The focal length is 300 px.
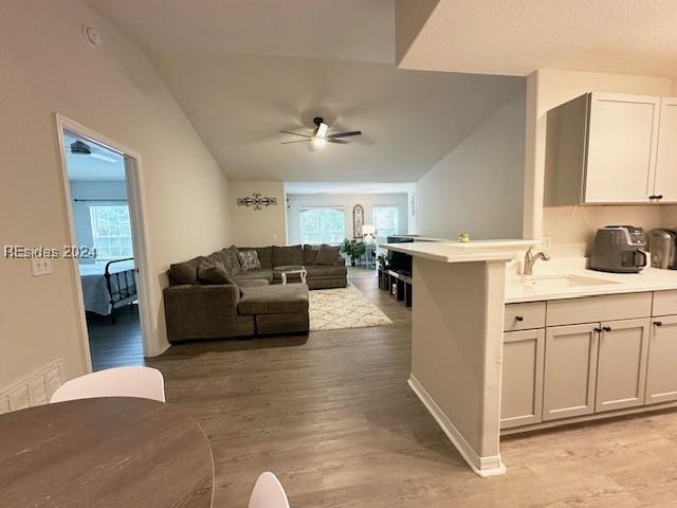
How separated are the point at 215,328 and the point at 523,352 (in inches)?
118

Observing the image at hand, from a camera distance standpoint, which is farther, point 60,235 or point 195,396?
point 195,396

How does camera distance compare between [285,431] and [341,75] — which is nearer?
[285,431]

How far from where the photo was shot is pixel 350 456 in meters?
1.69

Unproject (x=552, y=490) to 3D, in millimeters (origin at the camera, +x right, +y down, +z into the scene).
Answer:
(1035, 1143, 1436)

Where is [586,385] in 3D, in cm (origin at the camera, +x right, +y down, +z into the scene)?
(148, 79, 177)

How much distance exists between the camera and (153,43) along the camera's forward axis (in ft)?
9.10

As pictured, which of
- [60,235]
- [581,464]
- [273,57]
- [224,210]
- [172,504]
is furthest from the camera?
[224,210]

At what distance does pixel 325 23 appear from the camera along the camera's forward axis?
2361mm

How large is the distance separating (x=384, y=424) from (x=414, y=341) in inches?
26.3

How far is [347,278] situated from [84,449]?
6.24 metres

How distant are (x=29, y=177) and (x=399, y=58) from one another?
2.41 metres

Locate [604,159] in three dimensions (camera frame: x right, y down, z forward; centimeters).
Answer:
(186, -66, 208)

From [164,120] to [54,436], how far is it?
3.62 meters

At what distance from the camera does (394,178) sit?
675 centimetres

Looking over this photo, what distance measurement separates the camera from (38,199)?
1.76 meters

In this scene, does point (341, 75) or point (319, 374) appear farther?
point (341, 75)

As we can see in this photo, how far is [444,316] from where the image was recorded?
185 centimetres

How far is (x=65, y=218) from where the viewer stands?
195 centimetres

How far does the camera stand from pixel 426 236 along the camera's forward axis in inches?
267

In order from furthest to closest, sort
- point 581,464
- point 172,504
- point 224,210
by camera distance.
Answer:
point 224,210, point 581,464, point 172,504

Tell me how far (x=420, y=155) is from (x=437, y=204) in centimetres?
117

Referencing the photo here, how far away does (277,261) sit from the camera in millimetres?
6688
